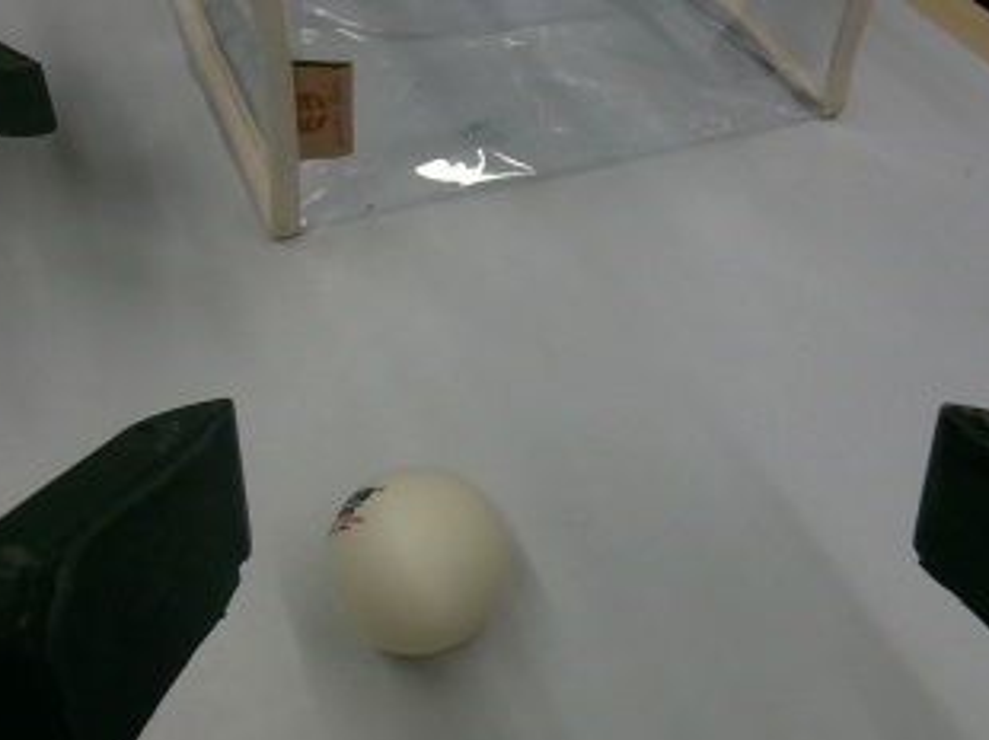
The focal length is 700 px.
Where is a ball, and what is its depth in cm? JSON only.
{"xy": [419, 559], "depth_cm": 13.7}
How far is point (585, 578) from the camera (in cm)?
17.4
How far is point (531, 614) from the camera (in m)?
0.167
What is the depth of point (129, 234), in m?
0.226
